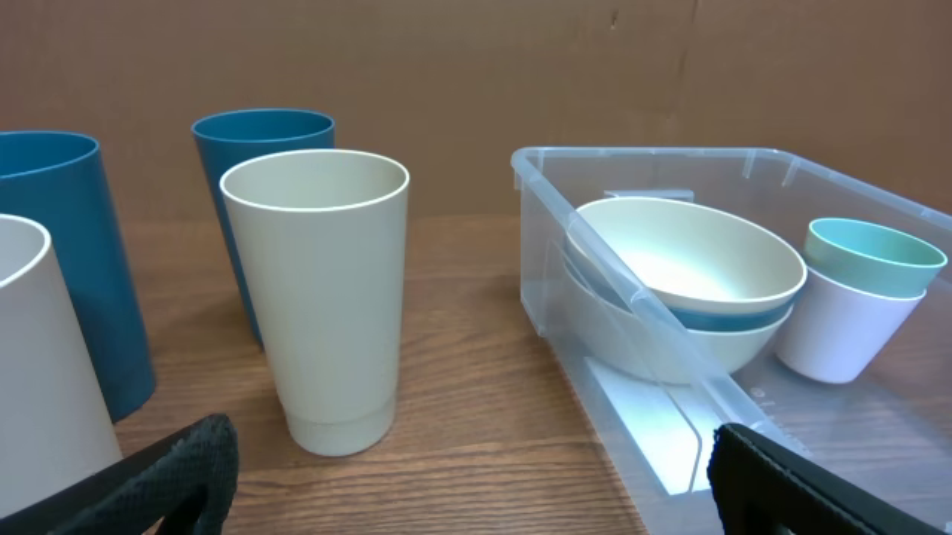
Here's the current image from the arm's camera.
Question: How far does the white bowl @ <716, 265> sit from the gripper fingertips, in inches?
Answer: Approx. 14.6 in.

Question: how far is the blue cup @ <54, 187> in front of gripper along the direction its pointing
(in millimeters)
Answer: Approx. 154 mm.

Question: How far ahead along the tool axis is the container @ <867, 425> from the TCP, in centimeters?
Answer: Approx. 18.3 cm.

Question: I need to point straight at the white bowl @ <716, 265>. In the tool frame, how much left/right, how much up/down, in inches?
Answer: 7.9 in right, then 4.1 in down.

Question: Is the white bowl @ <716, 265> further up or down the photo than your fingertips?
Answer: Up.

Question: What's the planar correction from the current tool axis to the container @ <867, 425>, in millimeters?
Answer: 274 mm right, then 174 mm down.

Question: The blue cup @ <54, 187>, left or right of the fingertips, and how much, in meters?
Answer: 0.205 m left.

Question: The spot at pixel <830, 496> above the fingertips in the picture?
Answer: No.

